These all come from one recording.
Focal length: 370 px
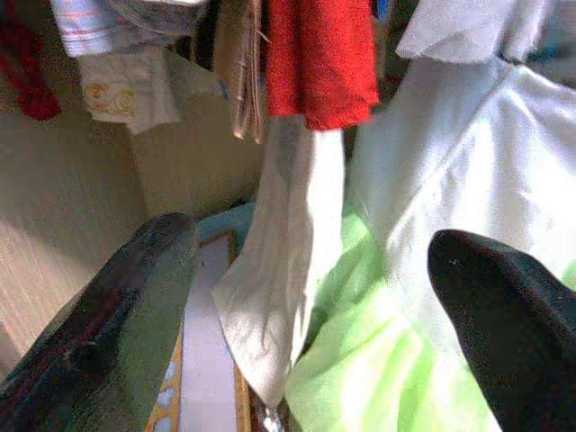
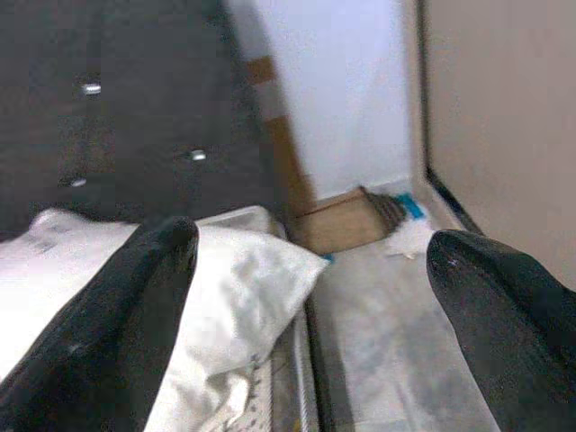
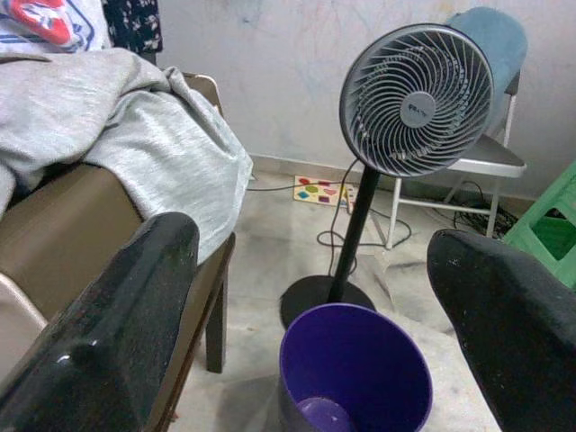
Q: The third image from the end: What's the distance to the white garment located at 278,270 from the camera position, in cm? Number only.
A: 47.5
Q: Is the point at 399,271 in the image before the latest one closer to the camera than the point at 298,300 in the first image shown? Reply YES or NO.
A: NO
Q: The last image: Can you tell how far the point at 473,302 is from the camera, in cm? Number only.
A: 8.0
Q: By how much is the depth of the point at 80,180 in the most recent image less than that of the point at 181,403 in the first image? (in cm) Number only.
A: 25.4
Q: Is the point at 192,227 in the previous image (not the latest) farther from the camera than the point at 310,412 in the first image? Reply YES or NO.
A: NO
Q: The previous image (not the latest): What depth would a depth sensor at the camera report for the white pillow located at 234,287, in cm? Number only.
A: 48.1
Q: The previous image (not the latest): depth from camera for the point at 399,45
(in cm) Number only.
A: 104.7
